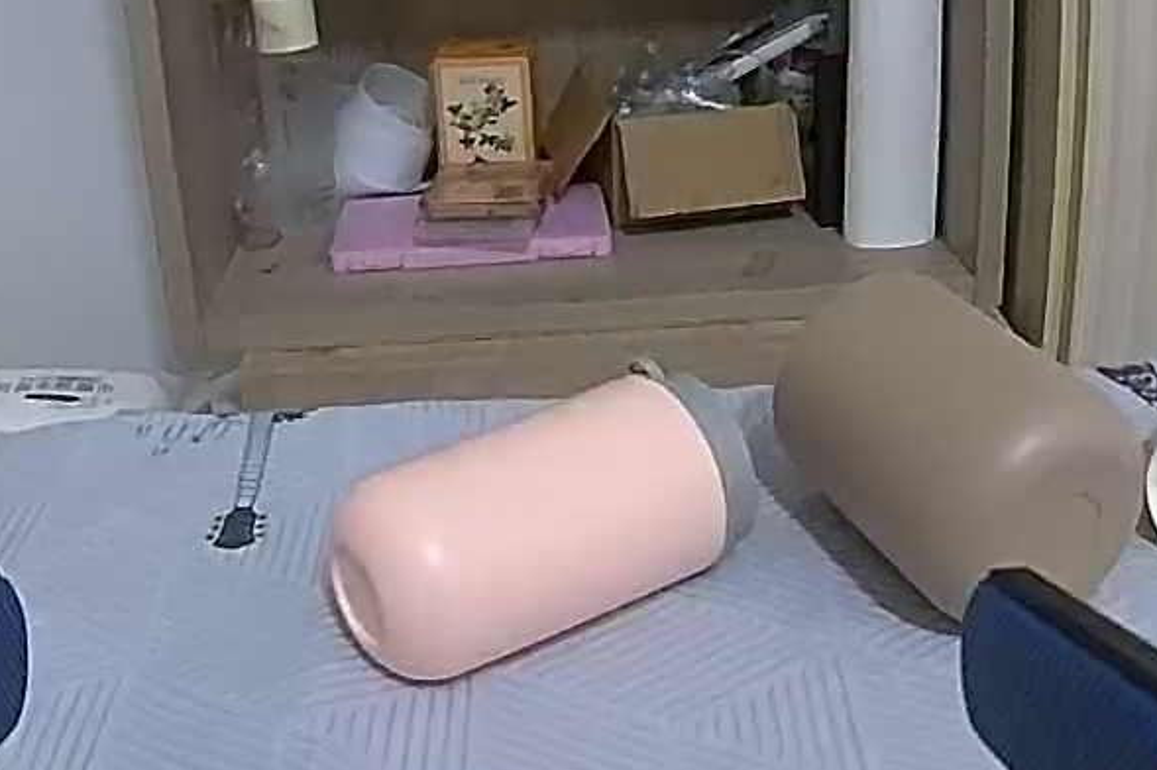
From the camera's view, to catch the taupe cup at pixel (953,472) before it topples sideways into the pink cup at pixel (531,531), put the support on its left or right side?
left

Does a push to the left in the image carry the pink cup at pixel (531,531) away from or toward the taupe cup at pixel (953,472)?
away from

